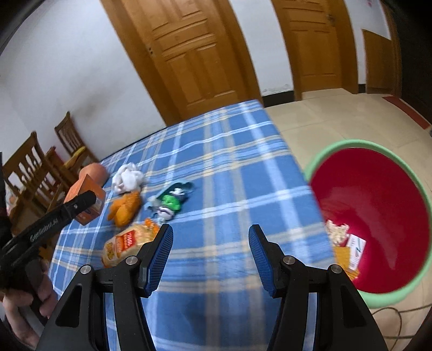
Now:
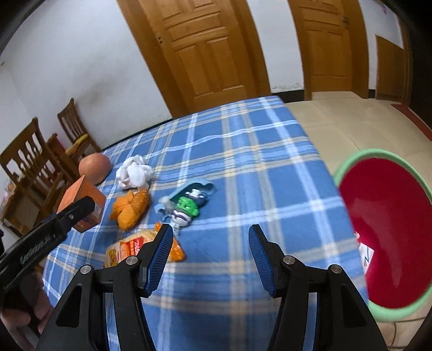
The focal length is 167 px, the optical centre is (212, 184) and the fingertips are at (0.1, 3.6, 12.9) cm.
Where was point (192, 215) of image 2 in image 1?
[174, 210]
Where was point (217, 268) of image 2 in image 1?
[194, 253]
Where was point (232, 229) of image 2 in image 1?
[208, 219]
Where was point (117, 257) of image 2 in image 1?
[113, 249]
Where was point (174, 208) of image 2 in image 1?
[160, 205]
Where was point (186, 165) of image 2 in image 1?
[172, 169]
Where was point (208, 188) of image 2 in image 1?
[188, 186]
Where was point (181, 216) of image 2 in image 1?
[165, 210]
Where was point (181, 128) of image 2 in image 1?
[169, 137]
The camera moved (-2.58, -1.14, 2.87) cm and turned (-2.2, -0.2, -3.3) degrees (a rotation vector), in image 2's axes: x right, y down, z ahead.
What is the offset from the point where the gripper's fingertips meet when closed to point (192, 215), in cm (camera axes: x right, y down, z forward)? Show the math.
In image 1: (174, 210)
Lens distortion: too large to triangulate
Estimated depth: about 17.6 cm
Right of the camera = (x - centre x) * depth / focal length = (192 - 212) * 17.6 / 167 = -2.1 cm
Down from the camera = (y - centre y) * depth / focal length = (215 - 184) * 17.6 / 167 = 3.3 cm
From the fingertips = (right, down, depth) - fingertips = (-2.1, 3.3, 17.6) - (0.1, 3.6, 12.9) = (-2.2, -0.3, 4.7) cm
Between the fingers? no
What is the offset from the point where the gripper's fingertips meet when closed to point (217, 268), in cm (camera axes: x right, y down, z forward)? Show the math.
In image 1: (194, 253)
Lens distortion: small
With the camera's turn undone = (194, 253) rotated by (2.2, 0.2, 3.3) degrees = (191, 244)
Shift in x = 191 - 217 = -26 px
Pixels from centre = 191 - 212 = -21 px
Depth = (focal length * move right - pixels from centre * move ahead) / shift = (167 * (-2.58) - (-21) * 2.87) / (-26) = (-430.86 - (-60.27)) / (-26) = -370.59 / (-26) = 14.3 cm
Right of the camera: about 0.5 cm
Down from the camera: about 7.9 cm
From the fingertips = (right, down, depth) - fingertips = (0.5, 7.9, 14.3) - (0.1, 3.6, 12.9) = (0.4, 4.3, 1.4) cm
Between the fingers? no
